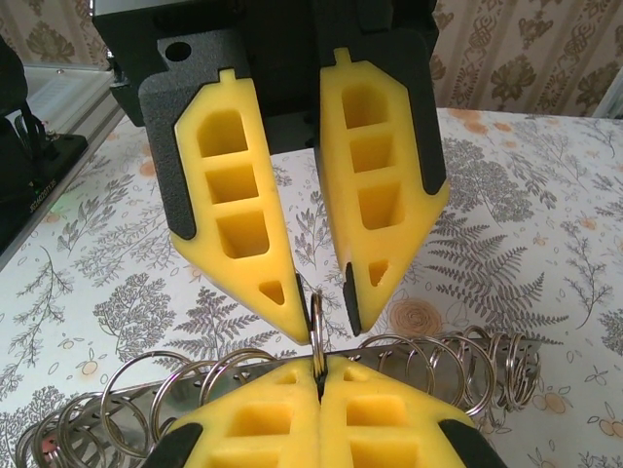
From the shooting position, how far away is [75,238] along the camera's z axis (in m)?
0.32

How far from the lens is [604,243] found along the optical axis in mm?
351

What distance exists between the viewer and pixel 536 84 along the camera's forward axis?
0.59 metres

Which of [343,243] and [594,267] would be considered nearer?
[343,243]

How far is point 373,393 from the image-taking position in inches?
2.82

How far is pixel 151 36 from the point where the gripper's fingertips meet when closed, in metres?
0.10

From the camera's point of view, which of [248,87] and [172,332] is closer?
[248,87]

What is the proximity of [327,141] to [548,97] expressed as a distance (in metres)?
0.67

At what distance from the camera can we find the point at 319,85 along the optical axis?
92 millimetres

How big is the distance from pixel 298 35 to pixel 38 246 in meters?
0.32

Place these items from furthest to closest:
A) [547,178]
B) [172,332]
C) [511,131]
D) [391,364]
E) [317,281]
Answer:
[511,131]
[547,178]
[317,281]
[172,332]
[391,364]

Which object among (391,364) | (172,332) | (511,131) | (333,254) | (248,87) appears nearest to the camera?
(248,87)

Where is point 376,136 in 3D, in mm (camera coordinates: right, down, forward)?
(15, -23, 90)

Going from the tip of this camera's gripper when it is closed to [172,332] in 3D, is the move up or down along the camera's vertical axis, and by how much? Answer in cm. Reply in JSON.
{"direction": "down", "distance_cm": 3.3}

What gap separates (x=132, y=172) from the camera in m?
0.39

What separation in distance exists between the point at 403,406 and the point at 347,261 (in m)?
0.04

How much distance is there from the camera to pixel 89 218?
0.34m

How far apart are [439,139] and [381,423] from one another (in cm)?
6.4

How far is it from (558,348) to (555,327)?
0.061 ft

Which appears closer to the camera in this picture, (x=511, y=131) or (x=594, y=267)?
(x=594, y=267)

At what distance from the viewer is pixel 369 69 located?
0.09m

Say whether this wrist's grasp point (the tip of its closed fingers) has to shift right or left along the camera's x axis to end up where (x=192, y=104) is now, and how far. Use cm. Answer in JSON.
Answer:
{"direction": "left", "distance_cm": 3.0}

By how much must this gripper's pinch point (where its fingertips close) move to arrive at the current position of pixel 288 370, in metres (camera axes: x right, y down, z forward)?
(-0.007, -0.006, -0.011)

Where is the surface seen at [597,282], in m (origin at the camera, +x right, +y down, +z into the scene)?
(0.238, 0.041, 0.316)

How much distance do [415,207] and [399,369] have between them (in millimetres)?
139

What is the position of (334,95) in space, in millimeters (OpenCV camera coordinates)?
(5, -33, 90)

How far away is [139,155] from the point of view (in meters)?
0.41
